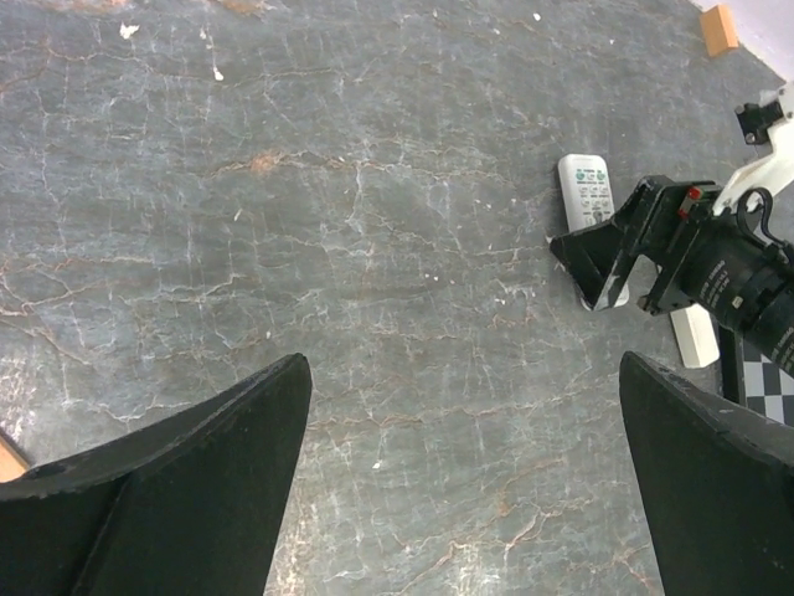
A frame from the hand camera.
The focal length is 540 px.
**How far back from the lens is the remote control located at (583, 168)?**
Approximately 0.451 m

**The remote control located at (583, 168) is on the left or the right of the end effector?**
Right

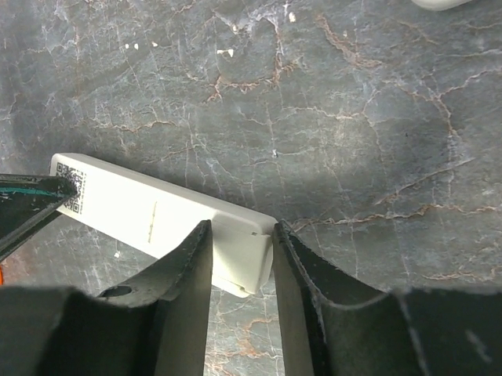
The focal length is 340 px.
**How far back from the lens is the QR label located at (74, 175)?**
Approximately 0.195 m

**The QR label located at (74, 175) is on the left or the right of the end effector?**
Left

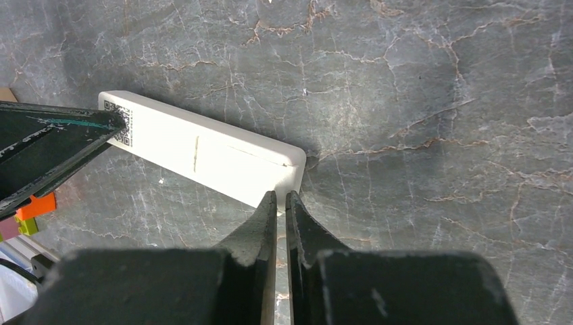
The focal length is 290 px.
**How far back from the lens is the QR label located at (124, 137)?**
Approximately 0.192 m

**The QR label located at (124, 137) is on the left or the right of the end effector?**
Left

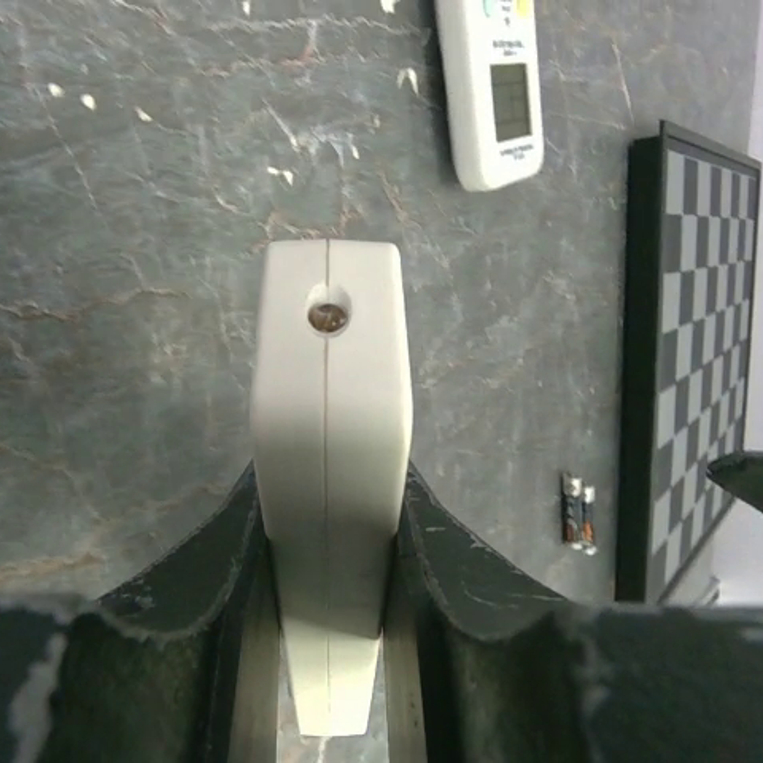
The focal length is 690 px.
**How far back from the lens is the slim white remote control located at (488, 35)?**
Approximately 0.226 m

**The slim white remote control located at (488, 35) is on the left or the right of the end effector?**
Right

